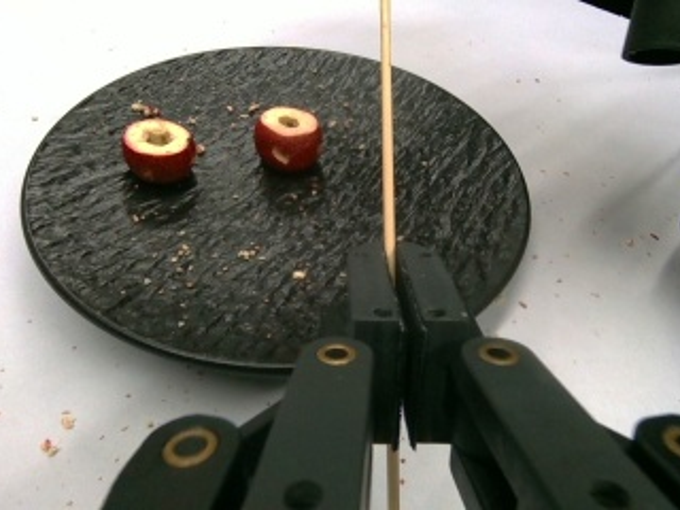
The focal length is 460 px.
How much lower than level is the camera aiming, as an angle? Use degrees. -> approx. 48 degrees
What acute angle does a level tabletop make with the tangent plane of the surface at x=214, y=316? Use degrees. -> approx. 19 degrees
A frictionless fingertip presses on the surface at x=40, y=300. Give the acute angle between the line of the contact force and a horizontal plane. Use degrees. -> approx. 90 degrees
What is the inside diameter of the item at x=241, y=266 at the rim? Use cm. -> approx. 19.2 cm
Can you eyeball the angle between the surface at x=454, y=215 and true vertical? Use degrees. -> approx. 76 degrees
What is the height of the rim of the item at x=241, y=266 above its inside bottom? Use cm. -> approx. 1.4 cm
